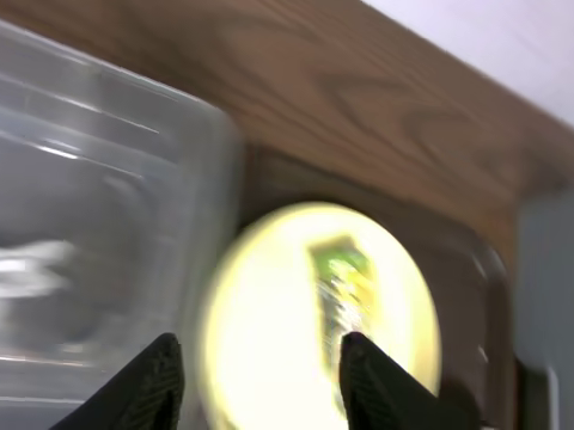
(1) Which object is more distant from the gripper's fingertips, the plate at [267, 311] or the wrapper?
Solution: the wrapper
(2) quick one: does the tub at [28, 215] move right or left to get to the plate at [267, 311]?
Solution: right
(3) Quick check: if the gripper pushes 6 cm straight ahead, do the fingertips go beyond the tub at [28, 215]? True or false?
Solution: false
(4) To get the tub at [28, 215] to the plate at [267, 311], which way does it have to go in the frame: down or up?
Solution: down
